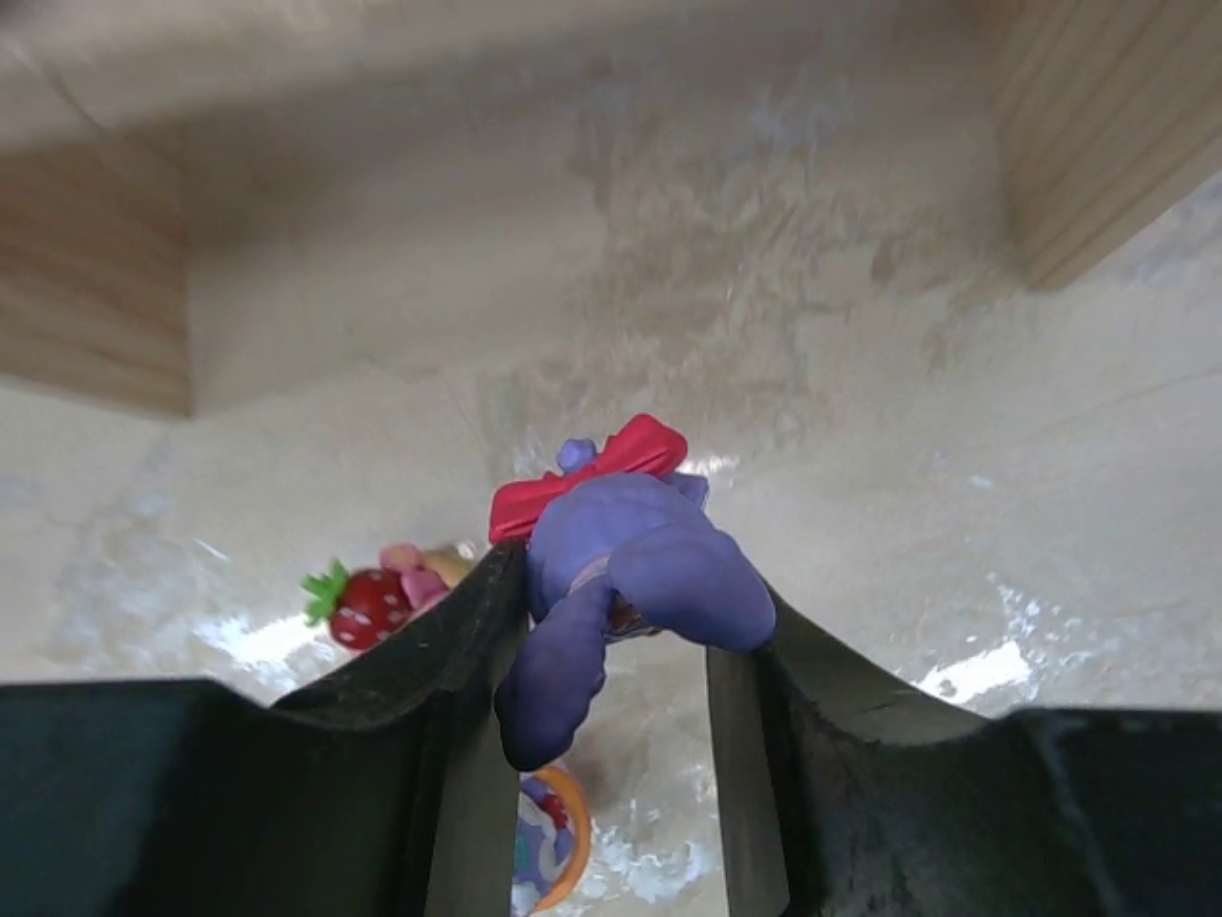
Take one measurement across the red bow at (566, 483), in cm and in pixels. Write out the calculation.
True span ≈ 4.3 cm
Edge pixels: (492, 517), (676, 434)
Apparent span = √((676 - 492)² + (517 - 434)²) = 202 px
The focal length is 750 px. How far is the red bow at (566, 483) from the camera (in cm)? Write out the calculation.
Distance = focal length · true span / apparent span = 750 · 4.3 / 202 = 16.0 cm
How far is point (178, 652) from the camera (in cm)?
33.2
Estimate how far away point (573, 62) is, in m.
0.34
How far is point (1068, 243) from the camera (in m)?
0.27
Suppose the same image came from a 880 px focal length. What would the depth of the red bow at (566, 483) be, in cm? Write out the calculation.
Distance = focal length · true span / apparent span = 880 · 4.3 / 202 = 18.7 cm
